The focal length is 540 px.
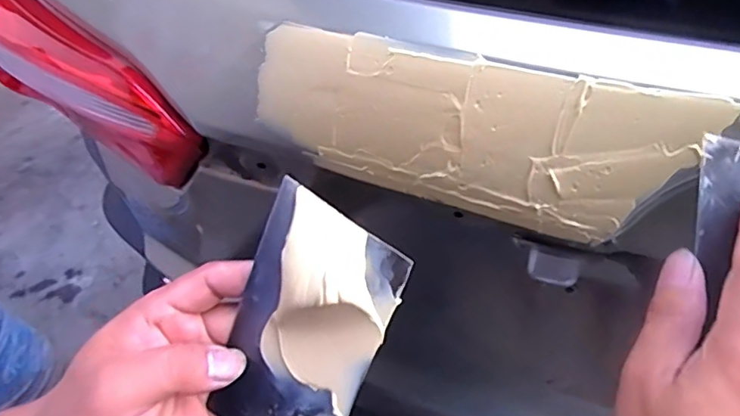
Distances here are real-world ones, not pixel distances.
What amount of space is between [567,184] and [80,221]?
2.004m

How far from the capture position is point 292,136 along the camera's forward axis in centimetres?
36.0

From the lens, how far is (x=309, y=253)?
262mm

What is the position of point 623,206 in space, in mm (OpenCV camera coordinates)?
(140, -1, 282)

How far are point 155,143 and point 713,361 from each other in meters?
0.398

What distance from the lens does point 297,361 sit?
283 mm

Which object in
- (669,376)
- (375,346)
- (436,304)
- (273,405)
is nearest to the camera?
(669,376)

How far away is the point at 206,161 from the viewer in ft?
1.487

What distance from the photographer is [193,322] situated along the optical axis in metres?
0.294

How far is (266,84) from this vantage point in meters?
0.352

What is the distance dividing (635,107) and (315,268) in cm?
17.6

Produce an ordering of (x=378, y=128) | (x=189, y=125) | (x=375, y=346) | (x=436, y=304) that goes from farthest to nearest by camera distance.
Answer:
1. (x=436, y=304)
2. (x=189, y=125)
3. (x=378, y=128)
4. (x=375, y=346)

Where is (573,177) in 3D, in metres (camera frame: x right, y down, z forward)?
(0.112, -0.017, 0.282)

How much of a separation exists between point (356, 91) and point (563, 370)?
12.21 inches

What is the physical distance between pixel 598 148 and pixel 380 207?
21.6cm

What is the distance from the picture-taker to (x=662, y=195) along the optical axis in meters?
0.275

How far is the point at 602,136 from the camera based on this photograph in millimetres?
265

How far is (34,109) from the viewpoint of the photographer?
89.28 inches

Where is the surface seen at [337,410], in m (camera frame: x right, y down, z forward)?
(-0.014, 0.101, 0.283)

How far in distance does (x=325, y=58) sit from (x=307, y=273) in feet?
0.445

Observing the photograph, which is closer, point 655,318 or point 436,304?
point 655,318

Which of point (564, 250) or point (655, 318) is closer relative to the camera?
point (655, 318)
